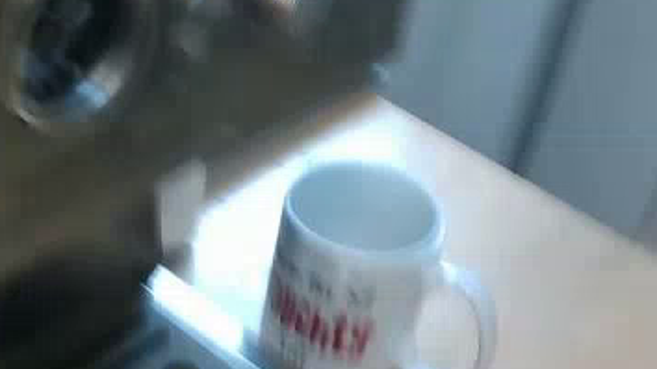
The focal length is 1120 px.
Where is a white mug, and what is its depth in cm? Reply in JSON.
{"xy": [357, 267], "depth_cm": 51.7}
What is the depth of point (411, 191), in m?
0.569
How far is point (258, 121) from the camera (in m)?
0.336
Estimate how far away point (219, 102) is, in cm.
31.7
